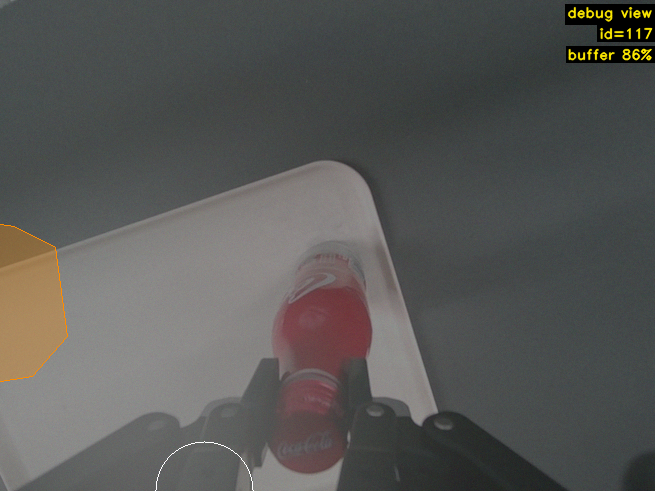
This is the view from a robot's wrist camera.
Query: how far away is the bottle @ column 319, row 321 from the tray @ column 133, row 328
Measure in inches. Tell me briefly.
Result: approx 8.4 inches
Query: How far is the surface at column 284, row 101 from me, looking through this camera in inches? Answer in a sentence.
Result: It's roughly 11.3 inches from the lens.
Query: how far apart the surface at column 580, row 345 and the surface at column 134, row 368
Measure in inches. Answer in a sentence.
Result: It's about 14.1 inches.
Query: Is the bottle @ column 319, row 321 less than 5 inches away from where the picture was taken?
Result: no
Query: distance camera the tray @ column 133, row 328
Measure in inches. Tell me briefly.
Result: About 12.5 inches.
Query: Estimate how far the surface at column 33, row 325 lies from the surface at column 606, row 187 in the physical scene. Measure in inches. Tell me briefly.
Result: Around 18.2 inches, point to point.
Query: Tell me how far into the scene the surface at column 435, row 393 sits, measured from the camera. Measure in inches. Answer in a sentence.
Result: The depth is 12.5 inches.
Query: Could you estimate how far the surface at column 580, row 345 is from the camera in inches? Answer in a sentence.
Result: I'd say 12.1 inches.
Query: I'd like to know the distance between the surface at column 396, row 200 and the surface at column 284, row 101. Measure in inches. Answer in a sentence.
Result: It comes to 4.3 inches.
